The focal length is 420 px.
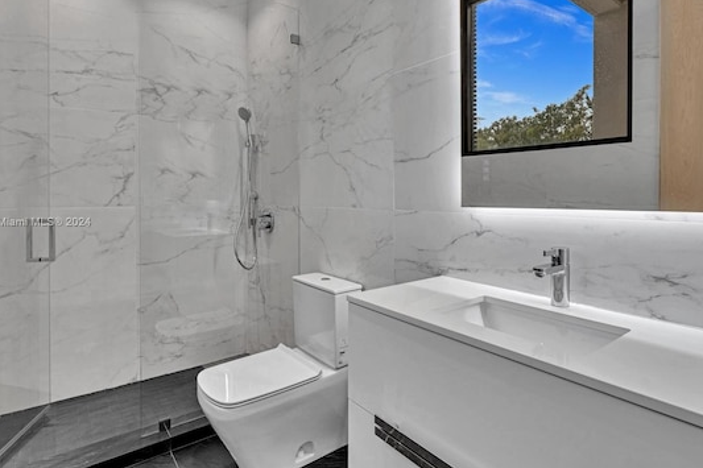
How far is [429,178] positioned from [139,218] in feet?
4.97

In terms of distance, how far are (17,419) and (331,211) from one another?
68.5 inches

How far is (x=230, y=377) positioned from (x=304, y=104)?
1.46m

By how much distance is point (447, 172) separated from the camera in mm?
1558

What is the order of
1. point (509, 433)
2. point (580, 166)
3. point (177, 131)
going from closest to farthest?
point (509, 433) < point (580, 166) < point (177, 131)

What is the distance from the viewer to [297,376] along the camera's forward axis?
1.72 m

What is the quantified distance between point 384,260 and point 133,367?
5.27 feet

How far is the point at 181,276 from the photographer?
2.15 meters

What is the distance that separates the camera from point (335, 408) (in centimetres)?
183

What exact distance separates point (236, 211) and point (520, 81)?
155 centimetres

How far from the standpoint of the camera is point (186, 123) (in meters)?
2.12

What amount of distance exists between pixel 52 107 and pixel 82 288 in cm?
99

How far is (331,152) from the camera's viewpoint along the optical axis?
2124 mm

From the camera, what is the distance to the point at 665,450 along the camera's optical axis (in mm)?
660

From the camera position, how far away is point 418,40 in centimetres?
163

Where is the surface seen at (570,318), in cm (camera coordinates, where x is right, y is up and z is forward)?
(58, -22, 112)

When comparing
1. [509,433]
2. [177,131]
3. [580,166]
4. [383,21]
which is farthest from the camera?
[177,131]

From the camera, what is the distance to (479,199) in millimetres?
1457

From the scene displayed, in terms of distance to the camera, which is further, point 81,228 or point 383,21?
point 81,228

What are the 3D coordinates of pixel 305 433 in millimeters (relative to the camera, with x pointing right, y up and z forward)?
(-192, -822, 1743)

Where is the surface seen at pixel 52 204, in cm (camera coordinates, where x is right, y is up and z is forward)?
(-159, 16, 218)

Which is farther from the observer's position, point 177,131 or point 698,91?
point 177,131

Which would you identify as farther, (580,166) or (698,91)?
(580,166)
